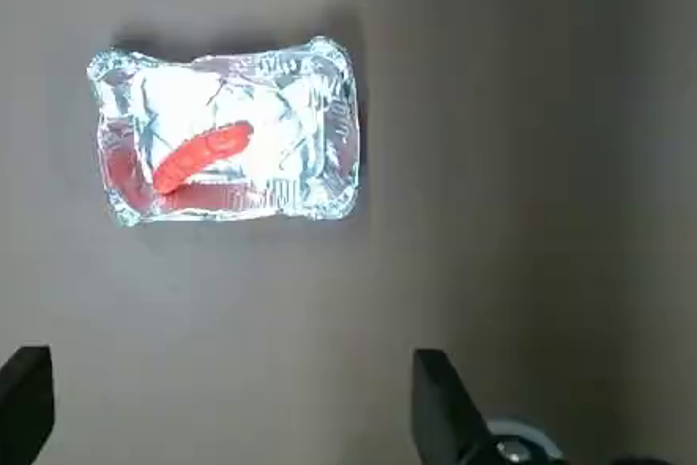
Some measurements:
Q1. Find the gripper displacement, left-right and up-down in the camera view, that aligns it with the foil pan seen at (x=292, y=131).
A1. Right: 2.2 cm / up: 2.5 cm.

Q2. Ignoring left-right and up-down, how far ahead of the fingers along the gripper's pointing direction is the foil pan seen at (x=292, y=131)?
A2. 40.9 cm.

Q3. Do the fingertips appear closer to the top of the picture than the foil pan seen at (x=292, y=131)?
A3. No.

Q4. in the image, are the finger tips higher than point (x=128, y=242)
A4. No.

